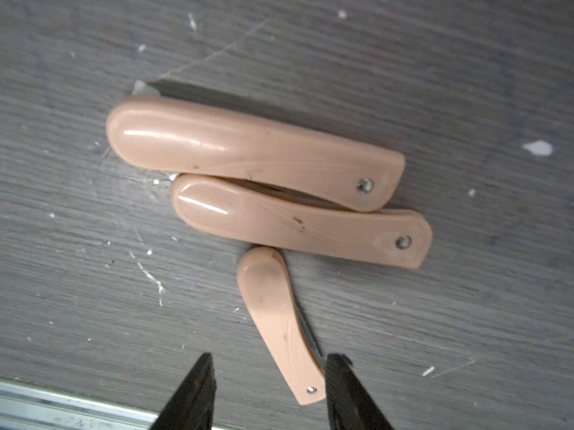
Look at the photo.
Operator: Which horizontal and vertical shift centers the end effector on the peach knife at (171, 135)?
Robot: 3.4 cm to the left and 7.4 cm up, roughly.
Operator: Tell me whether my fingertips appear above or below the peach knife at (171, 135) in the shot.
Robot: The fingertips appear below the peach knife at (171, 135) in the shot.
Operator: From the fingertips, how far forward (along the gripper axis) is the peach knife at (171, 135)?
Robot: Approximately 2.1 cm.
